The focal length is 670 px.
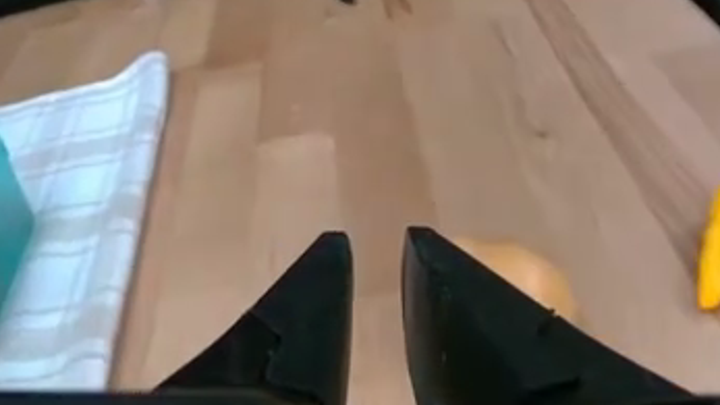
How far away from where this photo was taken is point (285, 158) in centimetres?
38.8

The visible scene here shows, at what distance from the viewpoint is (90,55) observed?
0.540m

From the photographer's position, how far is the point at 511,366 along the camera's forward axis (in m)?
0.067

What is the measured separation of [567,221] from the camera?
0.316m

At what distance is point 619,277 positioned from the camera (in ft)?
0.950

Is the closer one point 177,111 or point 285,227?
point 285,227

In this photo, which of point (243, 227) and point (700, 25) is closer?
point (243, 227)

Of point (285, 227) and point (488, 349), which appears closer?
point (488, 349)

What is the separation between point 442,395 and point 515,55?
36.8 centimetres

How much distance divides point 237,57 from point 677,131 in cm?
29.6

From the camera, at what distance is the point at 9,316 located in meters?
0.329

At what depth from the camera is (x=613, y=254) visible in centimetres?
29.8

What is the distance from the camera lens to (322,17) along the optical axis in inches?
20.05

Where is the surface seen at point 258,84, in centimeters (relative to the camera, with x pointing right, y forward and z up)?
(-7.1, 45.5, 8.2)

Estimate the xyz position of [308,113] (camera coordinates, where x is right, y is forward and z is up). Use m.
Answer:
(-0.033, 0.418, 0.056)

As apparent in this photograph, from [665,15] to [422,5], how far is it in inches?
6.38

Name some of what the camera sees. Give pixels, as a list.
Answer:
- potato (521, 275)

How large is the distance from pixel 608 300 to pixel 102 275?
0.234m
